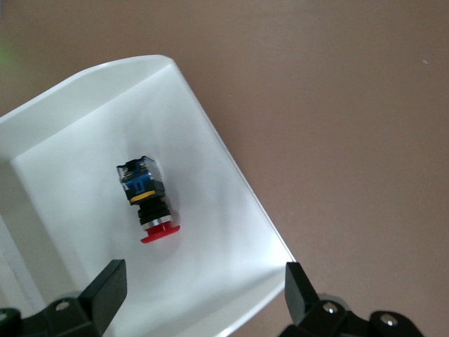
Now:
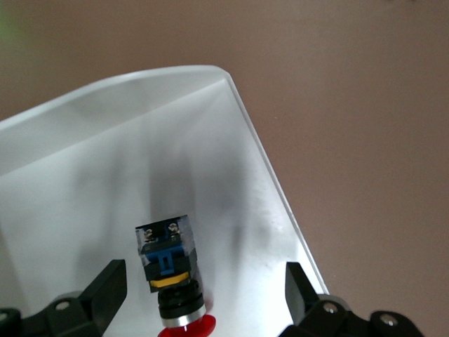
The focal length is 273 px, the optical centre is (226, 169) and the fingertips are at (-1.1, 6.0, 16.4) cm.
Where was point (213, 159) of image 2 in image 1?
[169, 120]
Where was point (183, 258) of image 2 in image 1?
[149, 181]
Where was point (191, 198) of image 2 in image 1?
[156, 148]
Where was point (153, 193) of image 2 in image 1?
[129, 148]
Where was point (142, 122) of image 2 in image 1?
[113, 104]
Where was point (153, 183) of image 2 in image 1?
[128, 142]
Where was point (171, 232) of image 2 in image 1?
[141, 166]
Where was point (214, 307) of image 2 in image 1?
[181, 221]
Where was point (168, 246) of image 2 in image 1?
[139, 175]
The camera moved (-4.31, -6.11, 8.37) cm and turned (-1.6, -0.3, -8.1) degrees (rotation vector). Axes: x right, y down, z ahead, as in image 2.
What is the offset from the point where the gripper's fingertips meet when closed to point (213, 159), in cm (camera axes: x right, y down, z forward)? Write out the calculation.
Match in image 1: (169, 120)
Lens distortion: small
Corrected for the turn = (169, 120) rotated by (1.6, 0.3, 8.1) degrees = (178, 105)
Parallax in y = 105 - 159 = -54 px
Pixels from centre = 105 - 169 = -64 px
Depth = (focal length · move down - pixels from centre · move ahead) / parallax = (273 · (-6.11) - (-64) · 8.37) / (-54) = (-1668.03 - (-535.68)) / (-54) = -1132.35 / (-54) = 21.0 cm
Right of the camera = (x - centre x) · depth / focal length = (213 - 226) · 21.0 / 273 = -1.0 cm
Down from the camera = (y - centre y) · depth / focal length = (159 - 169) · 21.0 / 273 = -0.8 cm
From the fingertips = (right, down, depth) - fingertips = (-1.0, -0.8, 21.0) - (-1.1, 6.0, 16.4) = (0.1, -6.8, 4.6) cm
Would closing now pinch that exact spot? no
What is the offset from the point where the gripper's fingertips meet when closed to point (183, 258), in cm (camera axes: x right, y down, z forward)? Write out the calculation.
Match in image 1: (149, 181)
Lens distortion: small
Corrected for the turn = (149, 181) rotated by (1.6, 0.3, 8.1) degrees = (150, 163)
Parallax in y = 163 - 258 = -95 px
Pixels from centre = 163 - 169 = -6 px
Depth = (focal length · move down - pixels from centre · move ahead) / parallax = (273 · (-6.11) - (-6) · 8.37) / (-95) = (-1668.03 - (-50.22)) / (-95) = -1617.81 / (-95) = 17.0 cm
Right of the camera = (x - centre x) · depth / focal length = (183 - 226) · 17.0 / 273 = -2.7 cm
Down from the camera = (y - centre y) · depth / focal length = (258 - 169) · 17.0 / 273 = 5.5 cm
From the fingertips = (right, down, depth) - fingertips = (-2.7, 5.5, 17.0) - (-1.1, 6.0, 16.4) = (-1.6, -0.5, 0.6) cm
Would closing now pinch that exact spot? maybe
